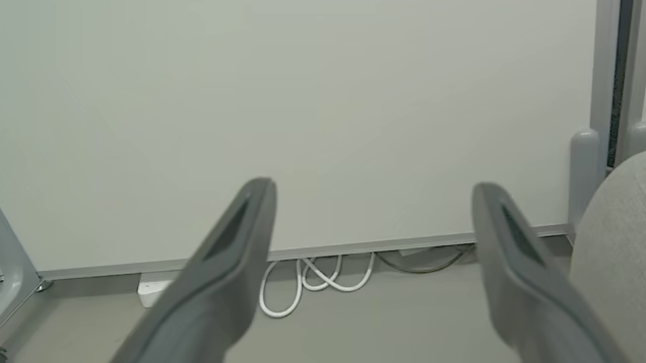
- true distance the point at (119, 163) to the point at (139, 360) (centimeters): 77.2
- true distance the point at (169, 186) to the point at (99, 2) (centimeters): 27.6
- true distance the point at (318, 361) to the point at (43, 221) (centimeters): 51.2
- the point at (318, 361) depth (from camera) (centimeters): 71.6
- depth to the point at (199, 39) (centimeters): 67.0
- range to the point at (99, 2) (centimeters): 66.5
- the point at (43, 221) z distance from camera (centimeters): 86.5
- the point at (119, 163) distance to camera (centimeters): 78.6
